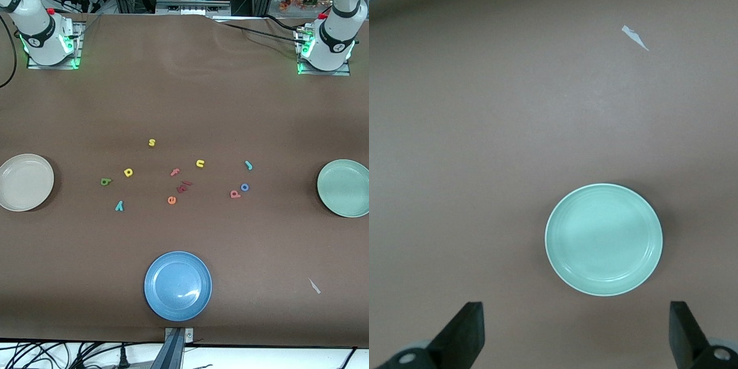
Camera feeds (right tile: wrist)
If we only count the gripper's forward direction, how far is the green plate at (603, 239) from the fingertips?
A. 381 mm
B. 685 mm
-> A
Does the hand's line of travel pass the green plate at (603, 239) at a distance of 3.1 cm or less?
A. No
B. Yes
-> A
